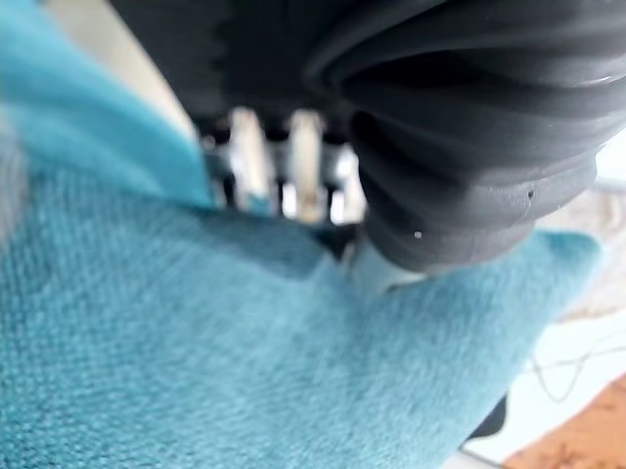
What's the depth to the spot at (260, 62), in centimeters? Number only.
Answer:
7.3
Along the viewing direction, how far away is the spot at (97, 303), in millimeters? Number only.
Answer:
76
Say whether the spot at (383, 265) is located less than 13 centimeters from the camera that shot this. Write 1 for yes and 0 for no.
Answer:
1
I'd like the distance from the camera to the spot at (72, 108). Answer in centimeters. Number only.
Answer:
11.0
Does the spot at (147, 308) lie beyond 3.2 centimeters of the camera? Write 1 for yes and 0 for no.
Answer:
1
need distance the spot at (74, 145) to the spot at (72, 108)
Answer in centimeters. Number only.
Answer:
2.9
